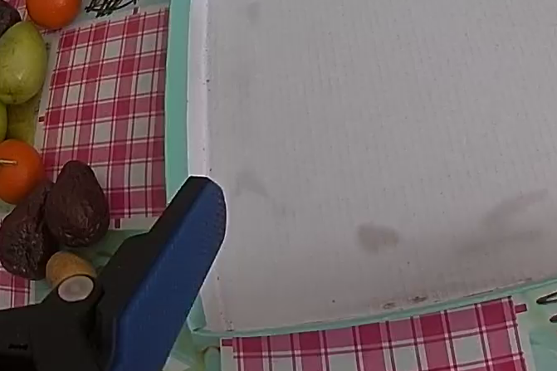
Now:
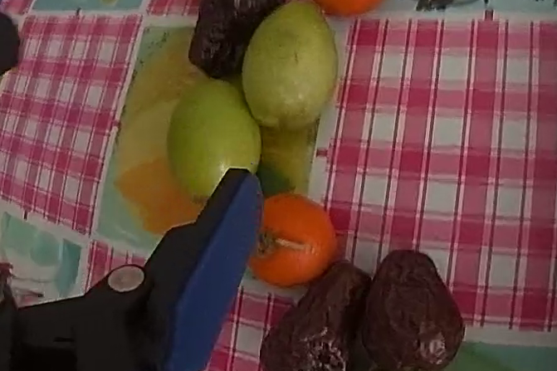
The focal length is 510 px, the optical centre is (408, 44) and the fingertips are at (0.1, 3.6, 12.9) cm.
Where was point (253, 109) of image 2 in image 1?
out of view
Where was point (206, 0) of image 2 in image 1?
out of view
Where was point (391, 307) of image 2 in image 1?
[56, 194]
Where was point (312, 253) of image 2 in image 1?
[22, 171]
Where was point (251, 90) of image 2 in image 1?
out of view
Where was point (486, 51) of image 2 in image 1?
[132, 34]
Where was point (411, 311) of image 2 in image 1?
[65, 193]
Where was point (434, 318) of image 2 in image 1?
[77, 195]
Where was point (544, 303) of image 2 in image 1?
[161, 191]
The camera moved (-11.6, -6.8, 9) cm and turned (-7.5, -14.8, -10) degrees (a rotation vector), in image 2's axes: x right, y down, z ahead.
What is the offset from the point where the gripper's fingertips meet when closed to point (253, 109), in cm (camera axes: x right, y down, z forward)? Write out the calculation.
In image 1: out of view, so can't triangulate
Depth ≈ 19.3 cm
Right of the camera ≈ -6.1 cm
Down from the camera ≈ 2.6 cm
From the fingertips = (right, down, depth) − fingertips = (-6.1, 2.6, 19.3) − (0.1, 3.6, 12.9) = (-6.2, -1.0, 6.4) cm
Is that point where the fingertips would close? no
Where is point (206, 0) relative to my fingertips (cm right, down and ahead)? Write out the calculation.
In image 1: out of view, so can't triangulate
Depth ≈ 21.1 cm
Right of the camera ≈ -8.9 cm
Down from the camera ≈ -1.9 cm
From the fingertips = (right, down, depth) − fingertips = (-8.9, -1.9, 21.1) − (0.1, 3.6, 12.9) = (-9.0, -5.5, 8.2) cm
Is that point where the fingertips would close? no
